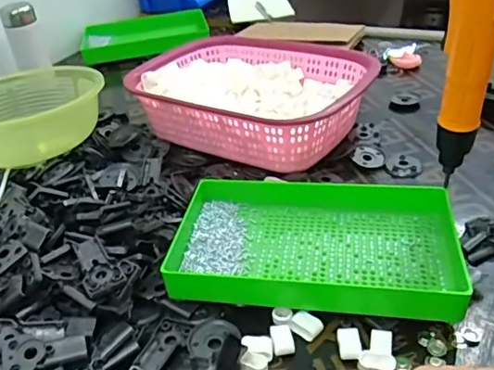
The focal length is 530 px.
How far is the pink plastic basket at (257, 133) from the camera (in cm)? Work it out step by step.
Edges: (122, 82), (359, 111)
Physical size ≈ 31.7 cm
Size in pixels = √((359 − 122)² + (111 − 82)²) = 239 px
Depth = focal length × physical size ÷ size in pixels = 530 × 31.7 ÷ 239 = 70.3 cm
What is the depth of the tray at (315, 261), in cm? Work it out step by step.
Edges: (163, 259), (472, 286)
Physical size ≈ 28.5 cm
Size in pixels = √((472 − 163)² + (286 − 259)²) = 310 px
Depth = focal length × physical size ÷ size in pixels = 530 × 28.5 ÷ 310 = 48.7 cm
